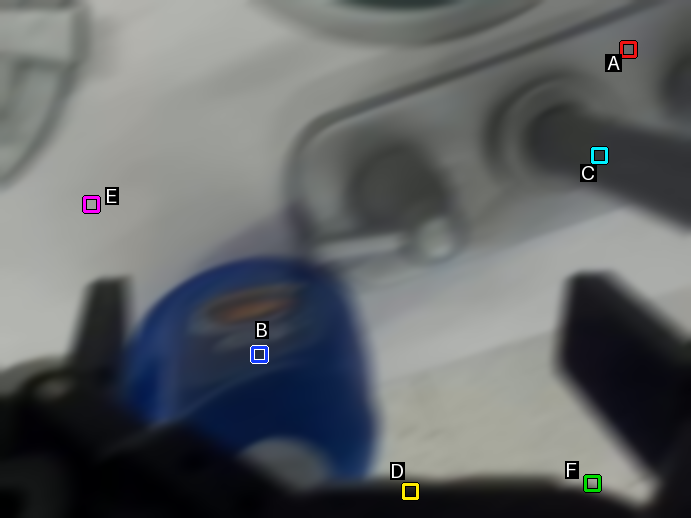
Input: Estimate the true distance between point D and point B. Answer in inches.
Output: about 4.4 in
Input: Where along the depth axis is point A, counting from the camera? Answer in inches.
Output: about 10.6 in
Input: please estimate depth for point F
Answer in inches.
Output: about 32.3 in
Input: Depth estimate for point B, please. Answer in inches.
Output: about 8.1 in
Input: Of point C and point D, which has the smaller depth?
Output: point D
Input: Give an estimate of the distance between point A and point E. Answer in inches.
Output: about 7.1 in
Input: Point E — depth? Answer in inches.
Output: about 10.3 in
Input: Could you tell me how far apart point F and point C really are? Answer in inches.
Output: about 26.2 in
